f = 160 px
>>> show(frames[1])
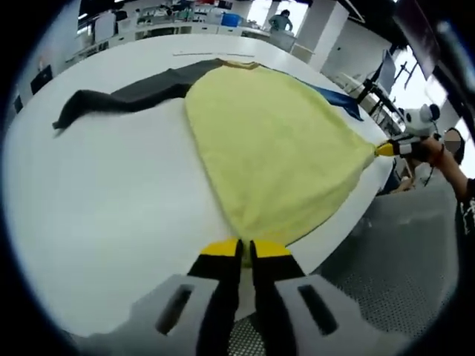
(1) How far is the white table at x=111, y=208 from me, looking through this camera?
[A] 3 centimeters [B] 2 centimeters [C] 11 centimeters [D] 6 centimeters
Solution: [C]
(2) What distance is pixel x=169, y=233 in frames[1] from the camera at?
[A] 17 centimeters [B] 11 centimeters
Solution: [B]
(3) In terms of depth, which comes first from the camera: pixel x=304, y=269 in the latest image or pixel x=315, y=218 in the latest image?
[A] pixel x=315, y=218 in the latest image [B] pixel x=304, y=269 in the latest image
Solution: [B]
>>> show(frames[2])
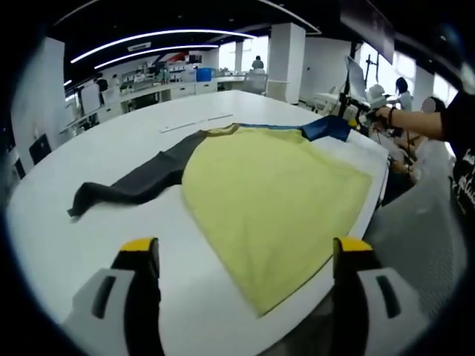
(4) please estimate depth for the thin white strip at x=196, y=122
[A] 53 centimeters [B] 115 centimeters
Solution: [A]
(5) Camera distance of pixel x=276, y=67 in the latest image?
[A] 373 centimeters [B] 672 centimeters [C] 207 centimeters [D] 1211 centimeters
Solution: [A]
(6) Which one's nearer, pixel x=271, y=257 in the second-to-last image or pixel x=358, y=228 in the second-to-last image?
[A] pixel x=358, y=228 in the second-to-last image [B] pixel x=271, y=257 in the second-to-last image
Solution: [B]
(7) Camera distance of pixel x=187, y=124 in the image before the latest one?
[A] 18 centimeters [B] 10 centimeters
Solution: [A]
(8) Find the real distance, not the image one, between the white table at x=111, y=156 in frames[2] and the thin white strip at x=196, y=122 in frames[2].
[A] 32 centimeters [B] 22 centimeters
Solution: [A]
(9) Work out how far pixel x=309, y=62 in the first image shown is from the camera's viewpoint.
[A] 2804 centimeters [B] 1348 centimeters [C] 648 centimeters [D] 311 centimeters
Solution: [D]
